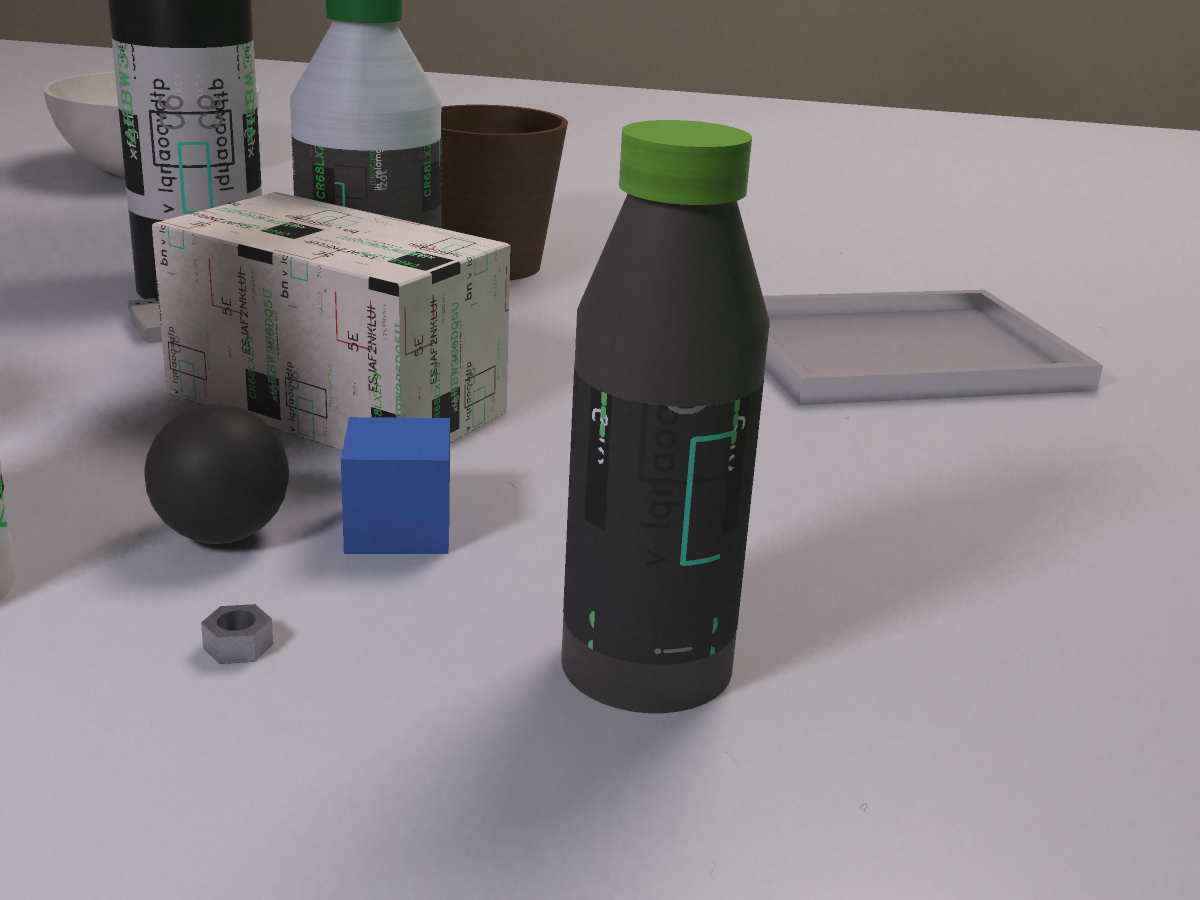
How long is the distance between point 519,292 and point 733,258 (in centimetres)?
36.0

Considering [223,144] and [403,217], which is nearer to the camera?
[403,217]

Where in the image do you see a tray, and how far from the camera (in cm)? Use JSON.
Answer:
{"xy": [915, 348], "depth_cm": 60.8}

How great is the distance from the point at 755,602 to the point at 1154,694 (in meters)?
0.113

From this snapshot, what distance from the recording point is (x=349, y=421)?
0.431 metres

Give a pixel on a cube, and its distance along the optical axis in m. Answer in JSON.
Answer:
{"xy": [396, 485], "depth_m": 0.410}

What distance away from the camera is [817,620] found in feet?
1.301

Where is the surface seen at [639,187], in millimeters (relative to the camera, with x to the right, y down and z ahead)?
(9, -59, 306)

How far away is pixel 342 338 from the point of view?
467 millimetres

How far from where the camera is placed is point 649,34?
9.005 ft

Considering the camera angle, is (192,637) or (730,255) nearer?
(730,255)

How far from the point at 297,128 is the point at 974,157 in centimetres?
62.4

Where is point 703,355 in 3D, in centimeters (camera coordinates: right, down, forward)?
(2.4, -2.2, 31.0)

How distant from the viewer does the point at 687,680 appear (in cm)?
34.8

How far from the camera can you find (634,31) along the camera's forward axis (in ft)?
9.010

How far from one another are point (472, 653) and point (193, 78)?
0.329 meters

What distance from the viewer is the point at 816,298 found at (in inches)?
25.26

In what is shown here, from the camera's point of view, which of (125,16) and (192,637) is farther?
(125,16)

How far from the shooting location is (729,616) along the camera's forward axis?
1.149 feet
